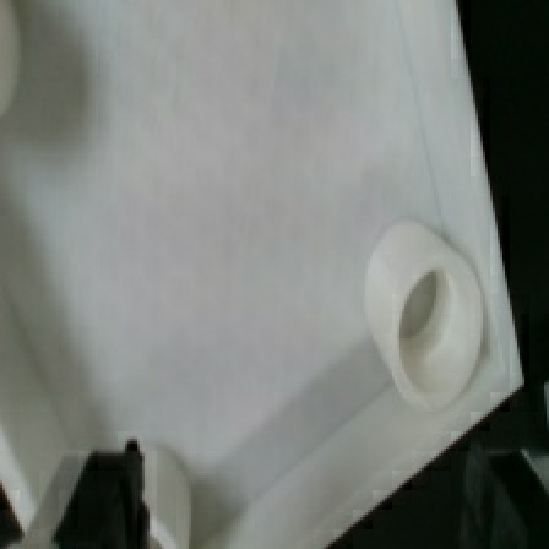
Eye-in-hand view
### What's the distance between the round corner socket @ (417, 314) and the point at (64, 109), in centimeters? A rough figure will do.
14 centimeters

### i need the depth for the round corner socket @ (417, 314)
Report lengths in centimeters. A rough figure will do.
16 centimeters

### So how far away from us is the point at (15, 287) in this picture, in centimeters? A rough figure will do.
14 centimeters

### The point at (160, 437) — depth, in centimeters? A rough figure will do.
15 centimeters

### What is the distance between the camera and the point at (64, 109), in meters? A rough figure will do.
0.13 meters

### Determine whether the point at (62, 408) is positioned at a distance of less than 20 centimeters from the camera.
yep

